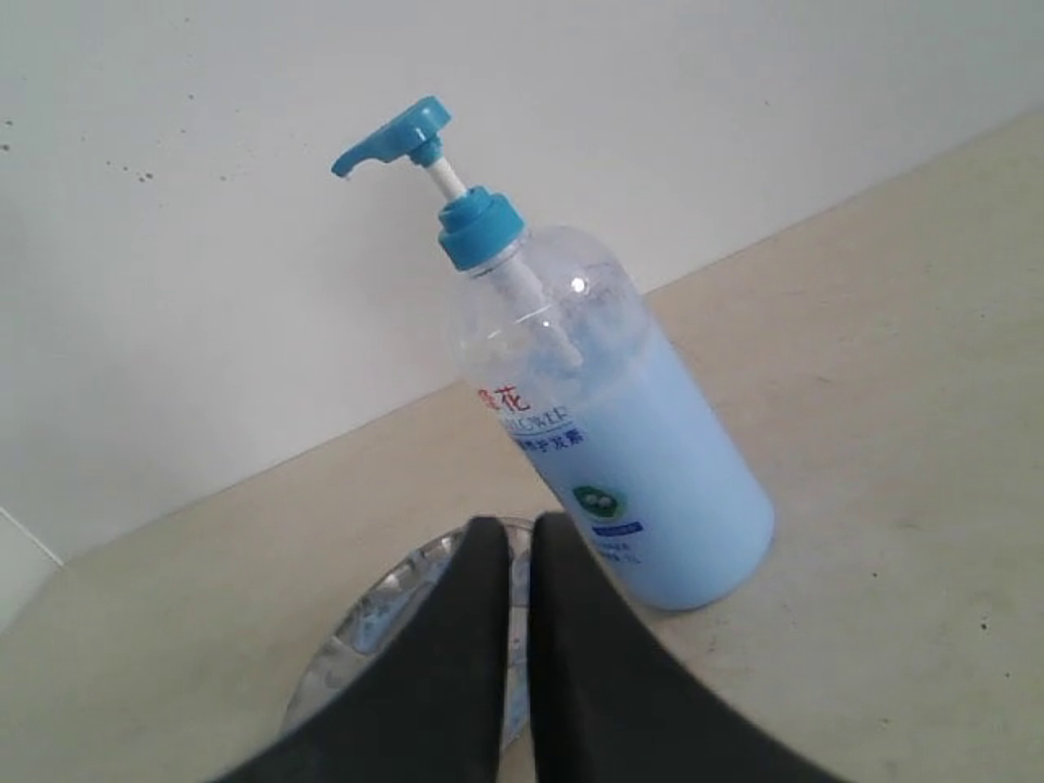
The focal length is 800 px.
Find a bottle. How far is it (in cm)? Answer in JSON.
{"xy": [566, 354], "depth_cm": 33.2}
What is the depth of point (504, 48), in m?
0.610
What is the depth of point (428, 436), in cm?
74.1
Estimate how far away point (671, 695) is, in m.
0.073
